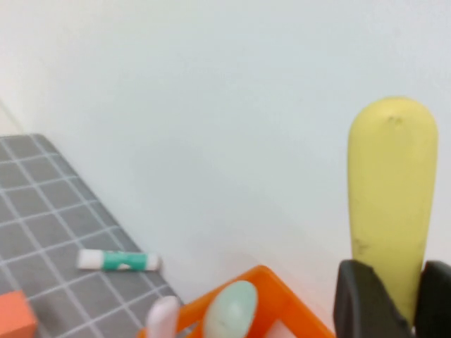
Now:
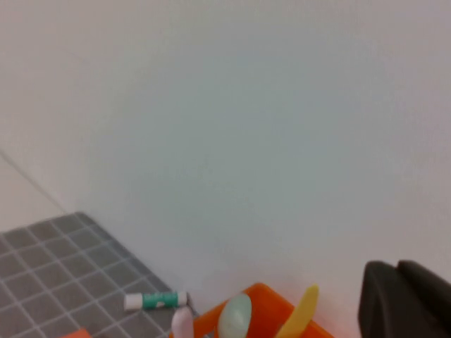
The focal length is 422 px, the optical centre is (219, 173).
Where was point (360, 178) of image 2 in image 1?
hidden
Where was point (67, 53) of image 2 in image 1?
out of view
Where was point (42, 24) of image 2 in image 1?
out of view
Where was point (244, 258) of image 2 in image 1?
[241, 230]
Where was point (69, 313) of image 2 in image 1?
[5, 263]
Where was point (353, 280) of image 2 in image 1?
hidden
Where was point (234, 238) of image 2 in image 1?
[232, 202]
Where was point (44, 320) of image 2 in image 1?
out of view
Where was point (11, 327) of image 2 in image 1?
out of view
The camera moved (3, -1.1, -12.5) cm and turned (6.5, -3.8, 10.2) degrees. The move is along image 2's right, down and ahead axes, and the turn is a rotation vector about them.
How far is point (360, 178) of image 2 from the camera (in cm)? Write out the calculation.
Match in image 1: hidden, so can't triangulate
Depth: about 40.7 cm
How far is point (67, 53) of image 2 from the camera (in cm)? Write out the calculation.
Match in image 1: out of view, so can't triangulate
Depth: about 66.3 cm
